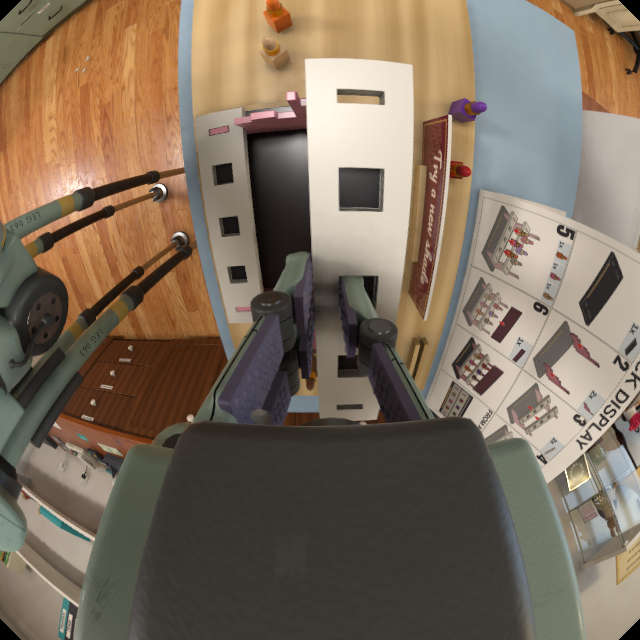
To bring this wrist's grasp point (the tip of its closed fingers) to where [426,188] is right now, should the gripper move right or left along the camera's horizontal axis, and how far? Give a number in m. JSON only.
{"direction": "right", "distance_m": 0.117}

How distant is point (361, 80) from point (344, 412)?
21.5cm

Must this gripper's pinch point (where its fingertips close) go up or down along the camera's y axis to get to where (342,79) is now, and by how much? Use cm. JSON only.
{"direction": "up", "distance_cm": 9.6}

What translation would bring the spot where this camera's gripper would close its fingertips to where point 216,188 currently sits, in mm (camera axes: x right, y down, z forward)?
(-105, -121, 91)

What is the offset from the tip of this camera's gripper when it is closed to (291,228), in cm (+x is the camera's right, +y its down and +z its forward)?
(-3.6, -9.9, 16.2)

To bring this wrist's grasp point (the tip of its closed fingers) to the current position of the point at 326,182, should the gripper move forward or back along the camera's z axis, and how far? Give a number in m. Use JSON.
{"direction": "back", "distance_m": 0.024}

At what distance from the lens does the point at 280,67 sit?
0.19m

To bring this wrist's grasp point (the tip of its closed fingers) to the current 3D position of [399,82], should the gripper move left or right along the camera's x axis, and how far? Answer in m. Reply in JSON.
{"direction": "right", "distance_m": 0.032}

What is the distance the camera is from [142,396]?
1.04 meters

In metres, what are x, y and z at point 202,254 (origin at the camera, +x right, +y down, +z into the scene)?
(-0.163, -0.091, 0.335)

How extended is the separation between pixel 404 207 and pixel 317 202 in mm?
42

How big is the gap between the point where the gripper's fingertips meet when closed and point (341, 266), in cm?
2.1

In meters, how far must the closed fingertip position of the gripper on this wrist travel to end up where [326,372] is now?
0.06

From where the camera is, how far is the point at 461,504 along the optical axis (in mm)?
15

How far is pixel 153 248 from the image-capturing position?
1.18m

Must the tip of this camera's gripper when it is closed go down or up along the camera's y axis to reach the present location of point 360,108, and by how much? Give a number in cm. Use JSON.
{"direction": "up", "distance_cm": 8.4}

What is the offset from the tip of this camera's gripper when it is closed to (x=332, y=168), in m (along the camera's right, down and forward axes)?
(0.002, -0.060, -0.028)

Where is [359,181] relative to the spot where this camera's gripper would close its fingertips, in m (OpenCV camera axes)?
(0.016, -0.059, -0.018)

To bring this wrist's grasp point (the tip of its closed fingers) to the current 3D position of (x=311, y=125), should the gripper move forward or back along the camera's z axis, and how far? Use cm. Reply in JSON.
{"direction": "back", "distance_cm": 3.9}
